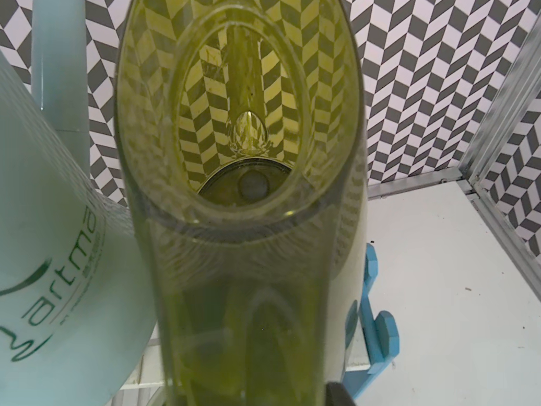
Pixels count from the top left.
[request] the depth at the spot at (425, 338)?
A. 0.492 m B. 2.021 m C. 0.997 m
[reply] A
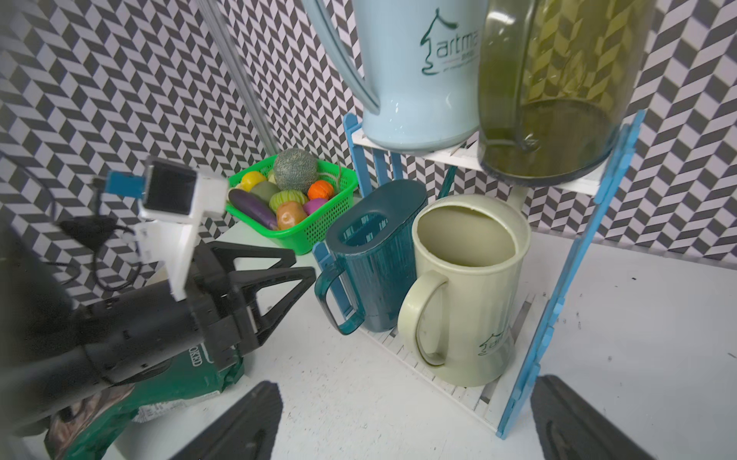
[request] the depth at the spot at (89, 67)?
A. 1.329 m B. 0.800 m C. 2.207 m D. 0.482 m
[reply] D
